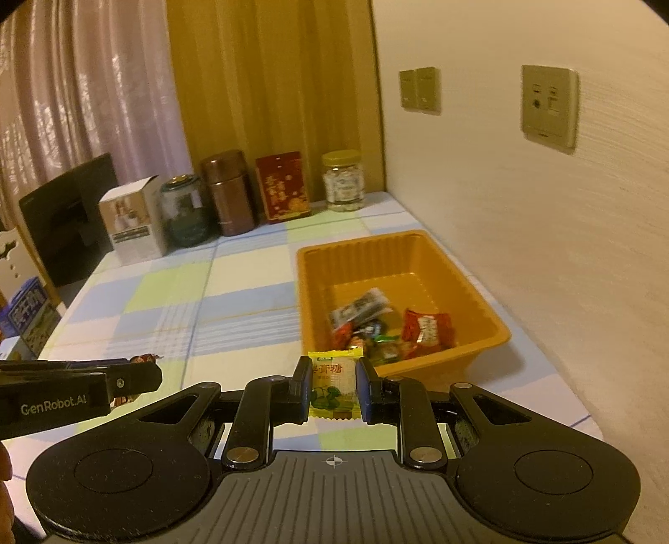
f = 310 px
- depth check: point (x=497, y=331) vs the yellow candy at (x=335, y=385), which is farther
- Point (x=497, y=331) is the more distant one.
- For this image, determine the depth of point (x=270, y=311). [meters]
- Maybe 0.481 m.
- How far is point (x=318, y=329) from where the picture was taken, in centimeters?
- 36.3 cm or so.
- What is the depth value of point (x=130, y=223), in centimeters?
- The camera is 62.5 cm from point (x=130, y=223).
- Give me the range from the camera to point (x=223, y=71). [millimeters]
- 588 mm, roughly.
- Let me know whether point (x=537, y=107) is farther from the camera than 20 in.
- No
